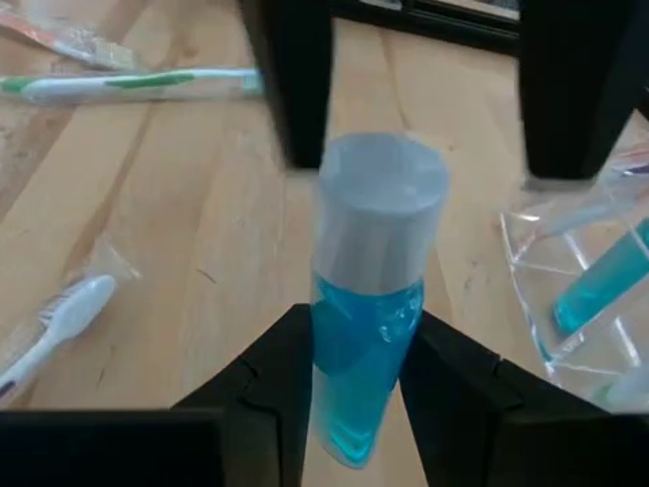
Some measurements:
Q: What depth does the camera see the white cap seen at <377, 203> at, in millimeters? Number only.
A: 64
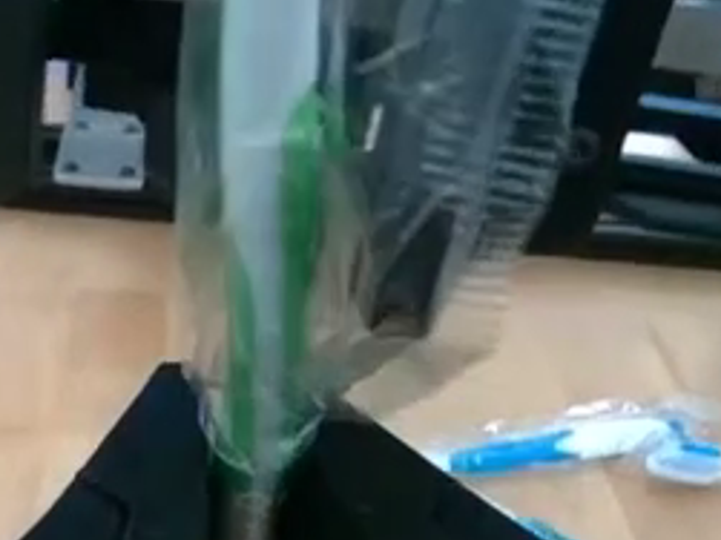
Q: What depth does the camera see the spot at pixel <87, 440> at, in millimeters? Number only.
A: 369
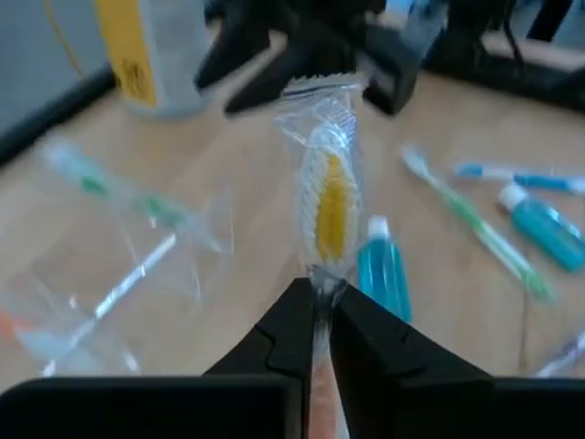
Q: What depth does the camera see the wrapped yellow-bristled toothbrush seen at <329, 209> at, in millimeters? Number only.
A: 98
